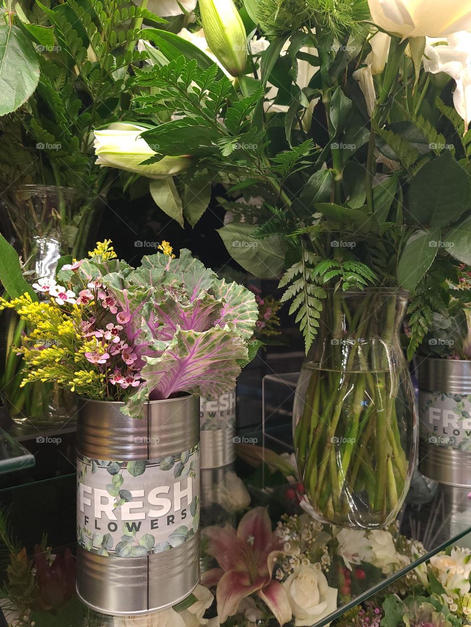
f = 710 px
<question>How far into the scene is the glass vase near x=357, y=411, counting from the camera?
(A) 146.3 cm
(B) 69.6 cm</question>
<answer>(B) 69.6 cm</answer>
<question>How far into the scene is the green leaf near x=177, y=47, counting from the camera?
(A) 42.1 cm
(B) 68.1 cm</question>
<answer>(B) 68.1 cm</answer>
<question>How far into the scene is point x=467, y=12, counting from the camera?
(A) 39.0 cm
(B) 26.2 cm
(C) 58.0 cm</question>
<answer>(C) 58.0 cm</answer>
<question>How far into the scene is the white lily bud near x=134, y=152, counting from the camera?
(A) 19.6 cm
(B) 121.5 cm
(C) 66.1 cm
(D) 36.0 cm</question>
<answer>(C) 66.1 cm</answer>
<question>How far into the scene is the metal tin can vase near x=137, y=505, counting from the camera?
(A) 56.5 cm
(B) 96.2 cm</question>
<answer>(A) 56.5 cm</answer>
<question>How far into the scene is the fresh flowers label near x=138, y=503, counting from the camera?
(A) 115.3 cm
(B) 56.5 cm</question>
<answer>(B) 56.5 cm</answer>
